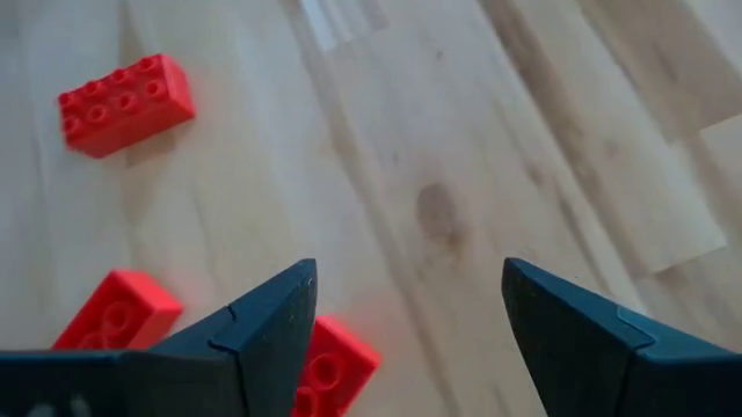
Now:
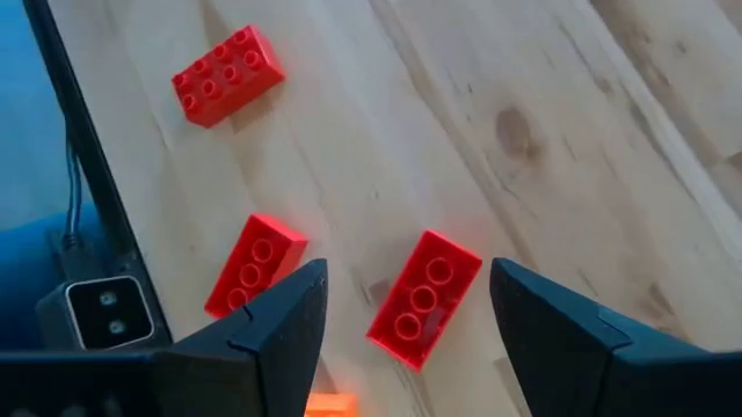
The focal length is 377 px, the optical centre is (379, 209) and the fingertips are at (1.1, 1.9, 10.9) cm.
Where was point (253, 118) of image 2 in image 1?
[149, 155]
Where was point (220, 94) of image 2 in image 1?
[110, 122]
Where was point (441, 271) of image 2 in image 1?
[326, 373]
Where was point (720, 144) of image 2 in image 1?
[648, 257]
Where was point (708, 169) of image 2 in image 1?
[635, 281]
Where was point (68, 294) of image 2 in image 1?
out of view
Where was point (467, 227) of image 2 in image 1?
[371, 317]
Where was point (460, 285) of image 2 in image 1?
[349, 390]
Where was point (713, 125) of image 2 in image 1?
[641, 234]
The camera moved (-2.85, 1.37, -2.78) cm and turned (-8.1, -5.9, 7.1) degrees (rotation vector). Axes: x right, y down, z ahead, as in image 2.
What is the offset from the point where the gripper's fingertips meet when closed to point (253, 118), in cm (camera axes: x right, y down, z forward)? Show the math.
In image 1: (149, 155)
Lens distortion: small
With the camera's turn undone = (149, 155) rotated by (8.1, 5.9, -7.1) degrees = (187, 130)
Shift in x = 187 - 253 = -66 px
Pixels from centre = 187 - 379 = -192 px
Depth = (focal length × move right - pixels from centre × move ahead) / shift = (377 × (-2.85) - (-192) × (-2.78)) / (-66) = (-1074.45 - 533.76) / (-66) = -1608.21 / (-66) = 24.4 cm
Right of the camera = (x - centre x) × depth / focal length = (253 - 379) × 24.4 / 377 = -8.2 cm
Down from the camera = (y - centre y) × depth / focal length = (118 - 209) × 24.4 / 377 = -5.9 cm
Offset = (right, down, depth) - fingertips = (-8.2, -5.9, 24.4) - (1.1, 1.9, 10.9) = (-9.3, -7.8, 13.5) cm
Is that point where the fingertips would close? no
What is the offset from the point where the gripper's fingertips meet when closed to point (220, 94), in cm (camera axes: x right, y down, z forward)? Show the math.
In image 1: (110, 122)
Lens distortion: small
With the camera's turn undone = (110, 122) rotated by (8.1, 5.9, -7.1) degrees = (145, 103)
Shift in x = 145 - 220 = -75 px
Pixels from centre = 145 - 379 = -234 px
Depth = (focal length × move right - pixels from centre × move ahead) / shift = (377 × (-2.85) - (-234) × (-2.78)) / (-75) = (-1074.45 - 650.52) / (-75) = -1724.97 / (-75) = 23.0 cm
Right of the camera = (x - centre x) × depth / focal length = (220 - 379) × 23.0 / 377 = -9.7 cm
Down from the camera = (y - centre y) × depth / focal length = (94 - 209) × 23.0 / 377 = -7.0 cm
Offset = (right, down, depth) - fingertips = (-9.7, -7.0, 23.0) - (1.1, 1.9, 10.9) = (-10.8, -8.9, 12.1) cm
Is that point where the fingertips would close? no
